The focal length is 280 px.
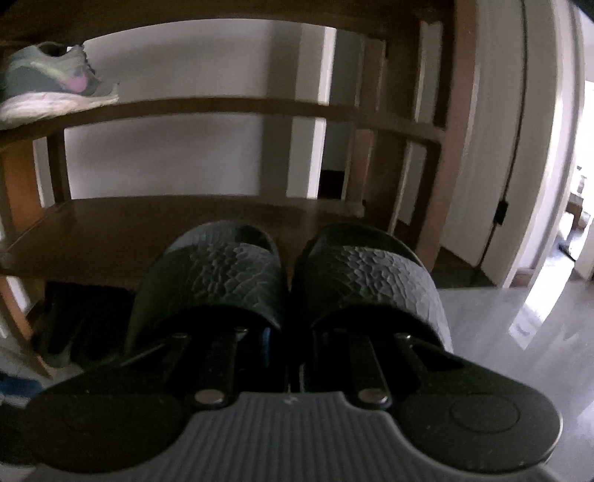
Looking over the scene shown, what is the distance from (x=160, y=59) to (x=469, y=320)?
1.075m

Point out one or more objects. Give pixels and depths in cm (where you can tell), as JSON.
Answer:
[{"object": "grey sneaker", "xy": [56, 85]}, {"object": "white door", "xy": [498, 130], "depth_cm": 74.7}, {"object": "wooden shoe rack", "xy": [449, 156], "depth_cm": 25.0}]

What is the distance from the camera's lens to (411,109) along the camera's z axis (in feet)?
1.006

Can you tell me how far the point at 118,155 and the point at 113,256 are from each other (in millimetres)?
330

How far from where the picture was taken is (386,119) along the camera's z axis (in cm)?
23.2

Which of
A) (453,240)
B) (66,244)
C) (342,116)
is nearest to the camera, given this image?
(342,116)

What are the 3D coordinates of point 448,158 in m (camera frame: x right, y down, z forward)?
(0.163, -0.098, 0.251)

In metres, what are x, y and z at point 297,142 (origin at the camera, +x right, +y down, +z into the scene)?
(0.003, -0.236, 0.570)

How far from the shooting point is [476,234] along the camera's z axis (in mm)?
951

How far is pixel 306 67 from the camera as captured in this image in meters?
0.501

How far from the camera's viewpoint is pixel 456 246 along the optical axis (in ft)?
3.444

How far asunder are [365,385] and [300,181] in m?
0.585

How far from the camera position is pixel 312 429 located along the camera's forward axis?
0.046m

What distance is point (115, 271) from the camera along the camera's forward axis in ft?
1.041

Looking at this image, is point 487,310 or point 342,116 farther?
point 487,310

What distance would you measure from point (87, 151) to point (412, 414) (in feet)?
2.476

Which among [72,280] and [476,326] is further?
[476,326]

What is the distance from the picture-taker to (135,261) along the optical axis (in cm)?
34.0
